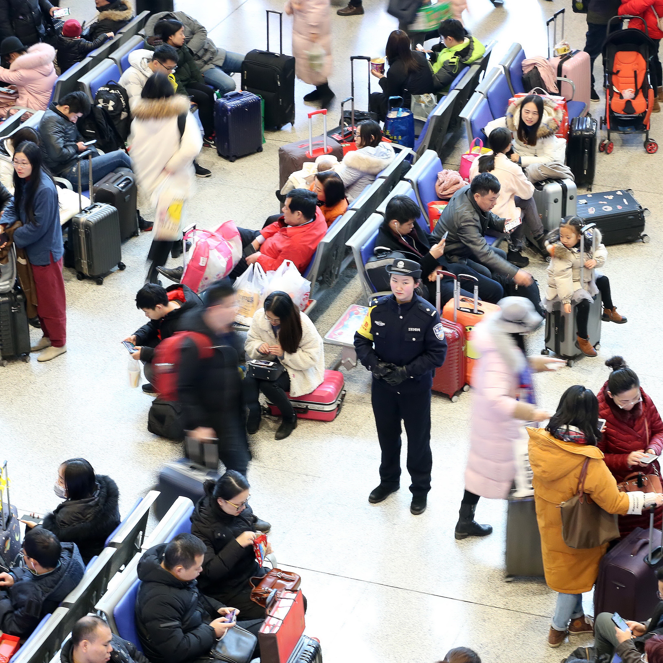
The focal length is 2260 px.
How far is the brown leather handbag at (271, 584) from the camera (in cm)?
1194.5
